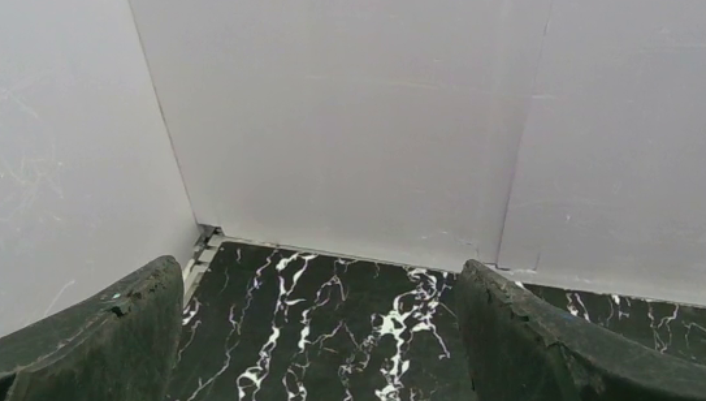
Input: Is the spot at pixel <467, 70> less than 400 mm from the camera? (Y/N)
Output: N
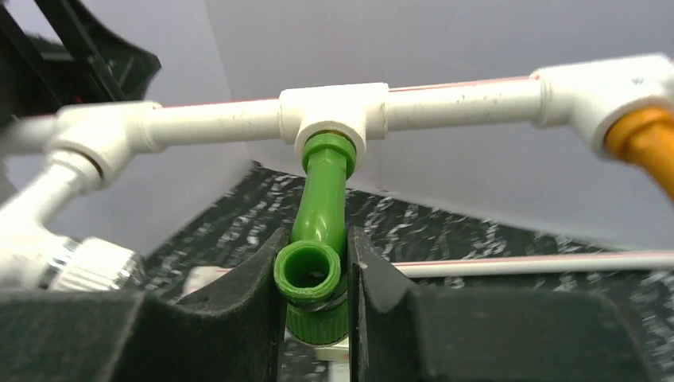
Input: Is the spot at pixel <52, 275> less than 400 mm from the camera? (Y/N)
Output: Y
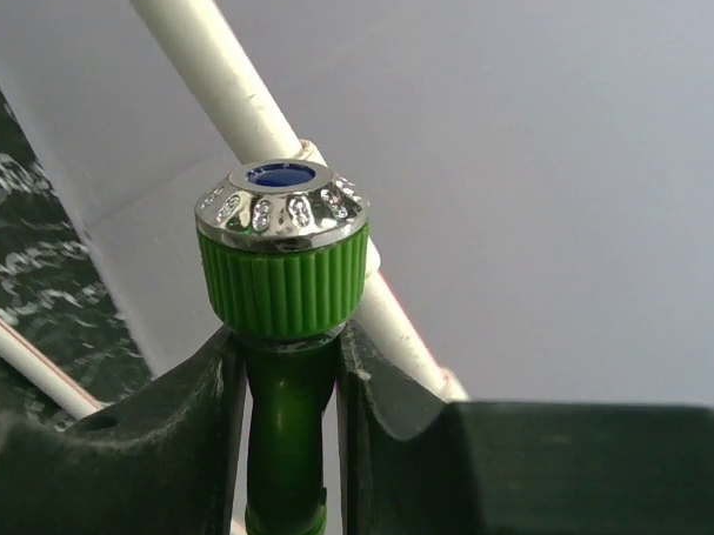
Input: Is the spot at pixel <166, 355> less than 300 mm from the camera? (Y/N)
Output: N
